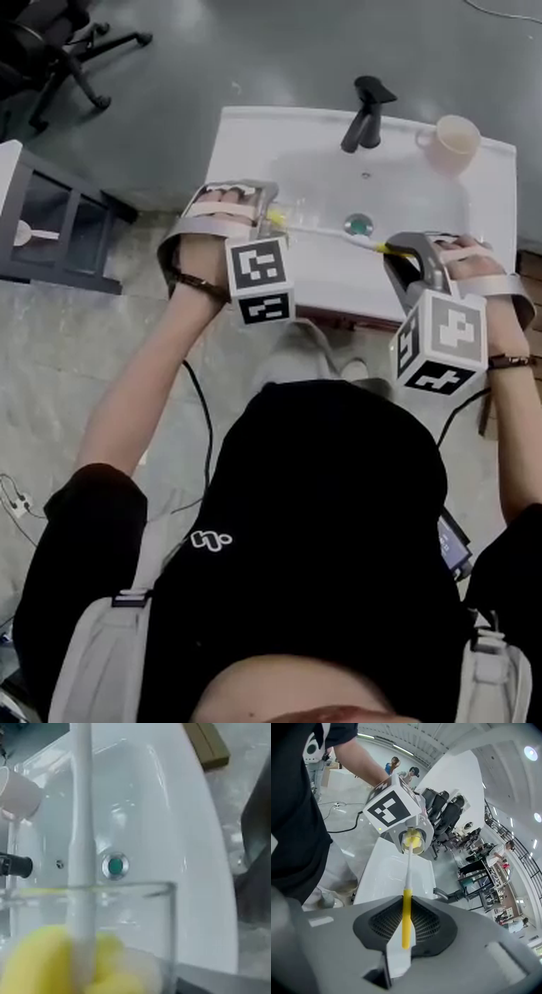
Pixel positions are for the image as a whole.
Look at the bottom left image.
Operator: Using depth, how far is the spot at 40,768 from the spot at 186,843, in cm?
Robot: About 36.0 centimeters
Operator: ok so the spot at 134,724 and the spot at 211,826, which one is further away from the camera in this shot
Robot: The spot at 134,724
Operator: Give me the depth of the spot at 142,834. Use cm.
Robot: About 32.0 centimeters
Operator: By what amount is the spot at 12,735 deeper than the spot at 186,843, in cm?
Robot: About 113.0 centimeters
